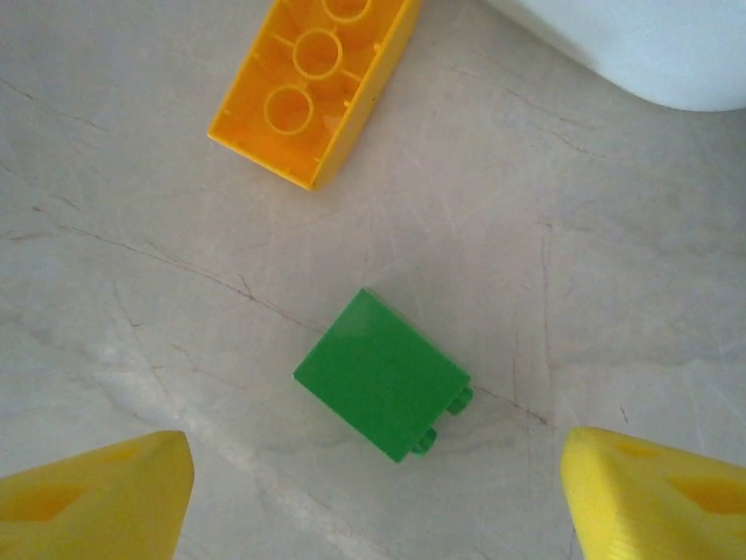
Given the wrist camera frame, should the end effector be moved up or down to point directly at the white tub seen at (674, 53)?
up
Is the white tub sitting left or right of the fingertips?
right
I need the approach-axis distance from the fingertips to the green lego. Measure in centimeters. Just the number.
3.2
How far ahead along the tool axis is the white tub from the TCP (centimeters)? Just the number.
3.9
